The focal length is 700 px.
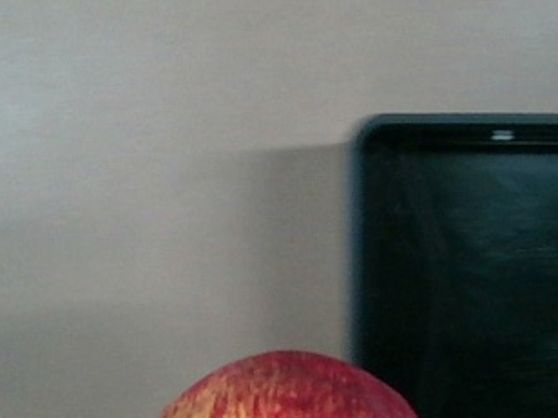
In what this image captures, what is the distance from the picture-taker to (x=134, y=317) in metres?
0.380

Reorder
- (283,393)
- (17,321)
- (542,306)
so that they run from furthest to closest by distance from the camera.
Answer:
(17,321), (542,306), (283,393)

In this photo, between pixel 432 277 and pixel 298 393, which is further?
pixel 432 277

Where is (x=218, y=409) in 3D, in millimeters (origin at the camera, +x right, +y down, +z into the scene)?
(-12, 39, 135)

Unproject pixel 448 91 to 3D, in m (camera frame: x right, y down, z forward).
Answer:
(0.086, -0.059, 0.355)

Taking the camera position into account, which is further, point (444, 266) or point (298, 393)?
point (444, 266)

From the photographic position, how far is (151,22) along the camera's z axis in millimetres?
364

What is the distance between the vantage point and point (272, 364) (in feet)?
0.491

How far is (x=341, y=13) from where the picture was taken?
1.166 feet

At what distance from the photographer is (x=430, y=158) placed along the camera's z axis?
358 millimetres

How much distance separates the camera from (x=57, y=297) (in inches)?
15.04

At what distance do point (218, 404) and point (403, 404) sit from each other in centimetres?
4.2

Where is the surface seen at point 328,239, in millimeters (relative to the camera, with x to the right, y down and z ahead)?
(26, 17, 367)

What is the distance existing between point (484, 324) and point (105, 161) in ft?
0.709

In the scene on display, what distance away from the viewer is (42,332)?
385 mm

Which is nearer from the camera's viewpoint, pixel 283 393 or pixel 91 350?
pixel 283 393

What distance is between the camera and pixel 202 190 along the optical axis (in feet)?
1.214

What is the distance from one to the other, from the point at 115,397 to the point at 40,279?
0.075 meters

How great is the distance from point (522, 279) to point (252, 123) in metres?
0.162

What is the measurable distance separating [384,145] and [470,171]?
4.6 centimetres

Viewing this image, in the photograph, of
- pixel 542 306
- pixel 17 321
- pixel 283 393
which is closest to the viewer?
pixel 283 393

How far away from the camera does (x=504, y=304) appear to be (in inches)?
14.27

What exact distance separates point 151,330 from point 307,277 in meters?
0.089
